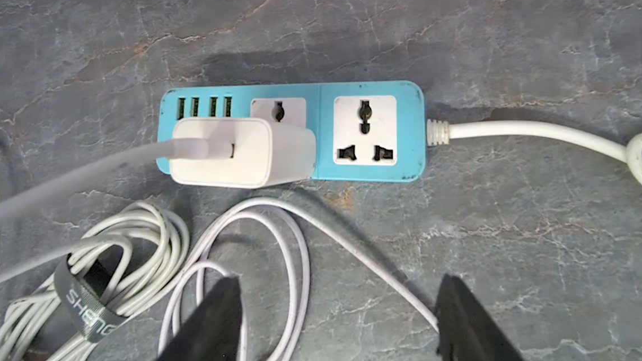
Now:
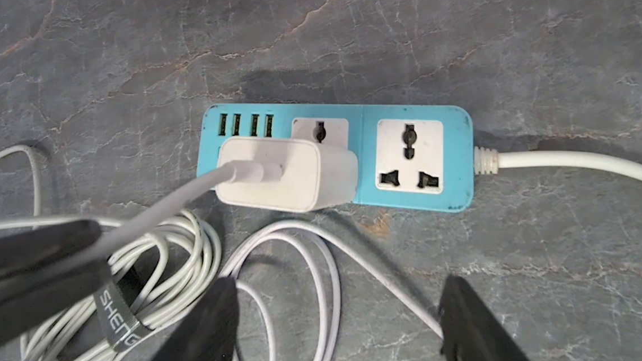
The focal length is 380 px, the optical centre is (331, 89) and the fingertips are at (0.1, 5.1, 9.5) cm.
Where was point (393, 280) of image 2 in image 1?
[361, 249]
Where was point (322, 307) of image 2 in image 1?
[292, 280]
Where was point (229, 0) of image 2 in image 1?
out of view
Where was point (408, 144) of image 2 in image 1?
[363, 119]
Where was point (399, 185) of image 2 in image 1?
[355, 159]
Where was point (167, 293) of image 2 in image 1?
[138, 282]
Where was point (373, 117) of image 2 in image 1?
[329, 95]
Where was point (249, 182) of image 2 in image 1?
[197, 159]
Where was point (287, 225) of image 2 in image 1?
[255, 203]
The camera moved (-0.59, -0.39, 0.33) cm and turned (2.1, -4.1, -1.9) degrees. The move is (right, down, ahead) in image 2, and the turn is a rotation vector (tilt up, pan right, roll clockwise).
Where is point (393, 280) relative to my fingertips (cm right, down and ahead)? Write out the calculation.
In image 1: (361, 249)
Lens distortion: small, but non-square pixels can throw off triangulation
Depth ≈ 21.2 cm
Right of the camera ≈ 3.4 cm
Down from the camera ≈ 10.0 cm
From the fingertips = (right, down, depth) − fingertips = (3.4, 10.0, 21.2) − (0.1, 5.1, 9.5) = (3.3, 4.9, 11.7) cm
Would the fingertips close on that exact spot? no
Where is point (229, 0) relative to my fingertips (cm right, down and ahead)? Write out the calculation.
In image 1: out of view, so can't triangulate
Depth ≈ 28.5 cm
Right of the camera ≈ -7.7 cm
Down from the camera ≈ -6.2 cm
From the fingertips = (right, down, depth) − fingertips = (-7.7, -6.2, 28.5) − (0.1, 5.1, 9.5) = (-7.8, -11.3, 19.0) cm
Would the fingertips close on that exact spot? no
